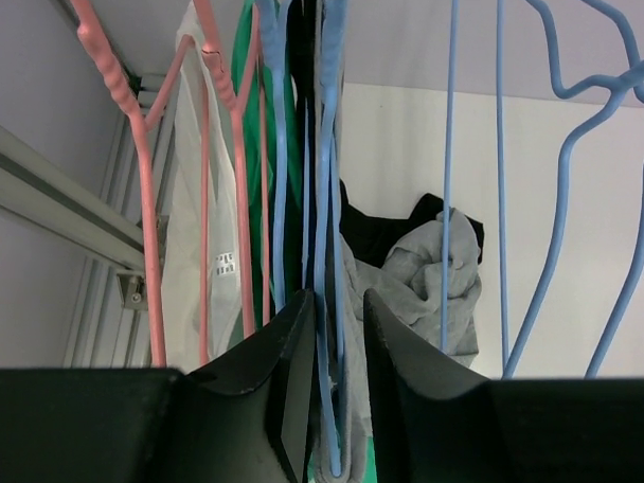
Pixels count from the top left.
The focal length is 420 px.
Is the spot at (x=231, y=361) nearer the camera than the spot at (x=637, y=12) is? Yes or no?
yes
Estimate the camera's range to the spot at (x=622, y=396). [inches]
1.2
Is the spot at (x=19, y=441) nearer to the camera than the spot at (x=425, y=314), or the other way round?
spot at (x=19, y=441)
Is the spot at (x=364, y=104) in front of the spot at (x=227, y=222), as seen from the camera? Yes or no?
no
